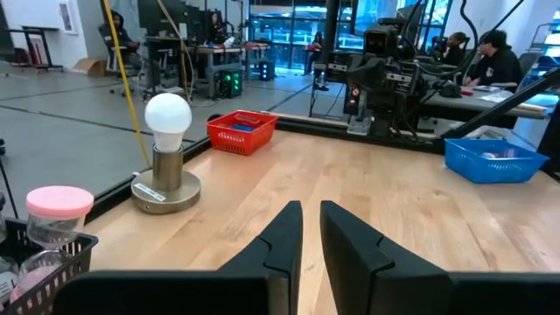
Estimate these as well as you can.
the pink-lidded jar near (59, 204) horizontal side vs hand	left
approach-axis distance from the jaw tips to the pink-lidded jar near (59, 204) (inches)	3.8
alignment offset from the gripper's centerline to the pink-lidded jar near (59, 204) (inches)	left by 7.2; down by 2.0
